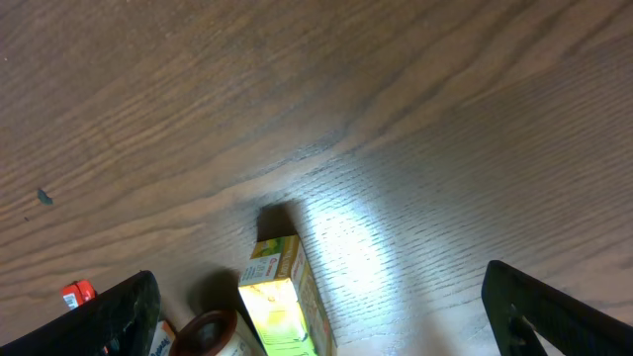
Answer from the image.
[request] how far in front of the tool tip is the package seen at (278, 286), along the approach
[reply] 3.7 inches
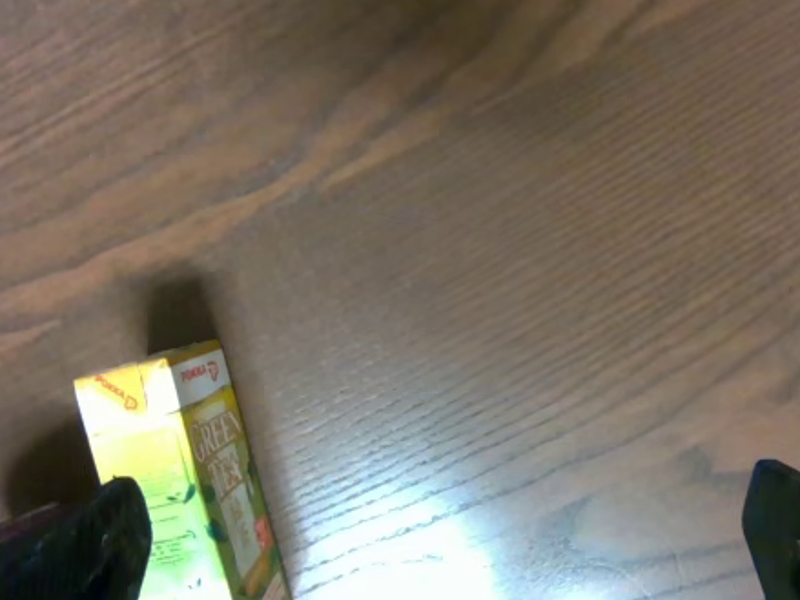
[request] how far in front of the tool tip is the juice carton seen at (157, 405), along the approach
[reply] 4.5 inches
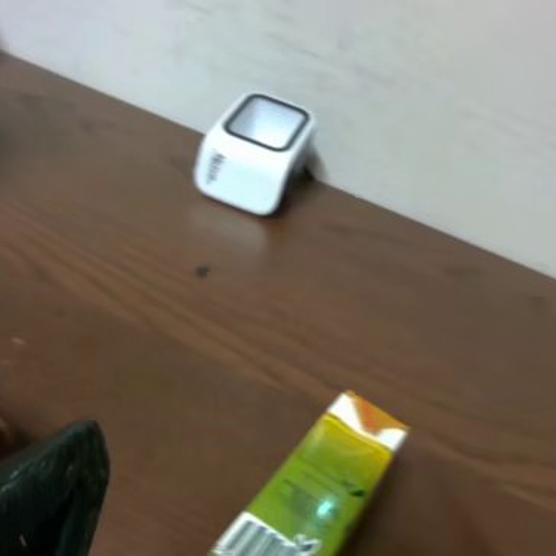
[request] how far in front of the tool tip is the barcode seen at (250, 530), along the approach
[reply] 2.3 inches
